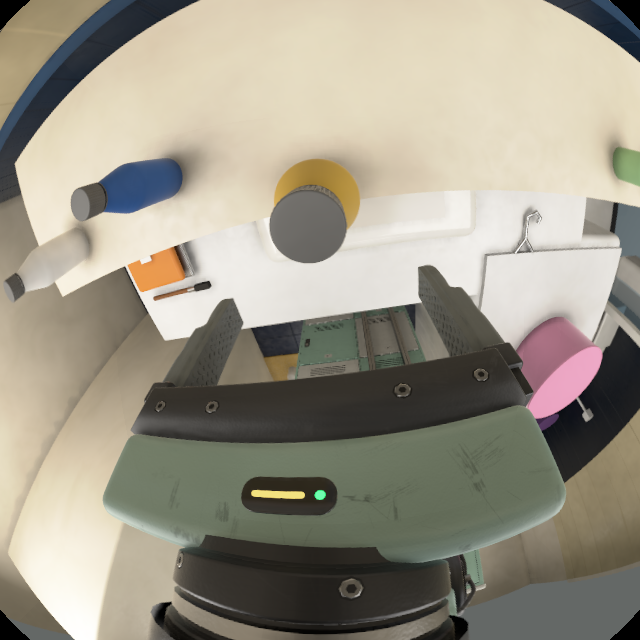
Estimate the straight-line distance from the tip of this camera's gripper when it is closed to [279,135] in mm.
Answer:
235

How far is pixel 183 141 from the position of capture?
0.251 metres

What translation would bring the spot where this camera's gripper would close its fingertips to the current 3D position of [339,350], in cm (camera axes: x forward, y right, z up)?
(99.8, 8.4, -15.0)

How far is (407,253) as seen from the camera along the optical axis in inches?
29.51

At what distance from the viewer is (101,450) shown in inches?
30.78

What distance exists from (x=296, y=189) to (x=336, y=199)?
0.063ft

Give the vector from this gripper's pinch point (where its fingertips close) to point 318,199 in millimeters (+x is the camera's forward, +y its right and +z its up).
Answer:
(-51, -4, 36)

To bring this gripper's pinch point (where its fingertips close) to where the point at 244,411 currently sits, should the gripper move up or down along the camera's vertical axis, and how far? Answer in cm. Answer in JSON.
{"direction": "down", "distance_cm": 3.8}

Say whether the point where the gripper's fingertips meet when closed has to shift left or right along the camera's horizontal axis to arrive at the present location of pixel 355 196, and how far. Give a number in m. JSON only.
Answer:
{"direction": "right", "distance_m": 0.021}

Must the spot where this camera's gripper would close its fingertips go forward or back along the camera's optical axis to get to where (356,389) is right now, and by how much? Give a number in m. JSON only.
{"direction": "back", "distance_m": 0.091}

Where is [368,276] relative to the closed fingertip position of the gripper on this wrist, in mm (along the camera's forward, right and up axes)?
(650, 150, 123)

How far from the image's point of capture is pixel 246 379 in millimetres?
1789

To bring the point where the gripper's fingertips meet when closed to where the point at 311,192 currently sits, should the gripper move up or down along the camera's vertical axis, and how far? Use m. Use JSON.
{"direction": "up", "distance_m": 0.039}

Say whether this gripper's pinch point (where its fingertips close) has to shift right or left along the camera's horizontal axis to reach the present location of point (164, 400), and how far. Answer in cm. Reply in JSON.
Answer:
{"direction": "left", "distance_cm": 5.2}

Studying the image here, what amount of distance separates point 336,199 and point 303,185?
0.82 inches

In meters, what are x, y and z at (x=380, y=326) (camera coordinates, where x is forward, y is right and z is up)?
(1.229, 0.291, -0.031)

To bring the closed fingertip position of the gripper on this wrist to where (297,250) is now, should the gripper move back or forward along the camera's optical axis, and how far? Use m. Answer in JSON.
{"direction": "back", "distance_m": 0.037}

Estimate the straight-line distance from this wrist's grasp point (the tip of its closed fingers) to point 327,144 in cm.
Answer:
22.1

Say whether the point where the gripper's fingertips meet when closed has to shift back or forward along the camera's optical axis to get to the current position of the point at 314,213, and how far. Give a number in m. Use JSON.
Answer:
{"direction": "back", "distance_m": 0.047}

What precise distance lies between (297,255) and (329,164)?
8.4 centimetres
